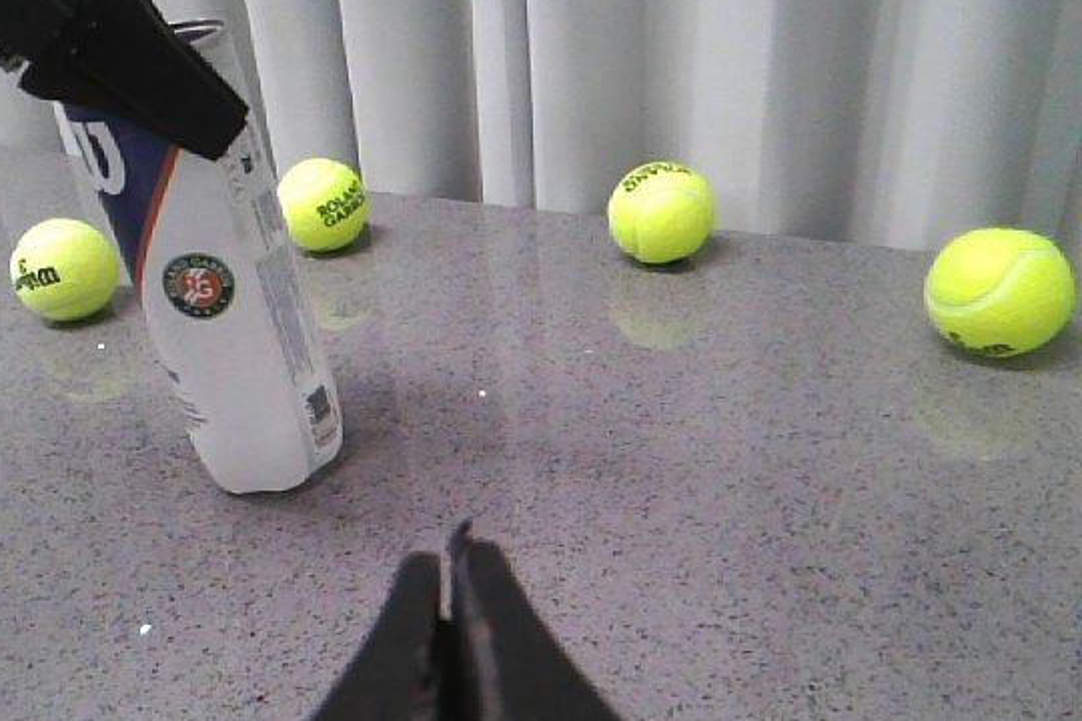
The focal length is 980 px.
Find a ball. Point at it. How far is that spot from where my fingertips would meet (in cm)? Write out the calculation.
Where the fingertips would meet: at (459, 622), depth ≈ 11.7 cm
Ball: at (998, 283), depth ≈ 50.0 cm
Ahead = object depth − fingertip depth = 50.0 − 11.7 = 38.3 cm
Right of the fingertips ≈ 28.0 cm
Down from the fingertips ≈ -6.6 cm
Total distance = √(ahead² + right² + down²) = √(38.3² + 28.0² + (-6.6)²) = 47.9 cm
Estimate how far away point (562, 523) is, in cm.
44.3
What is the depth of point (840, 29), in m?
0.64
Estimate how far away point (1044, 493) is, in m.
0.43
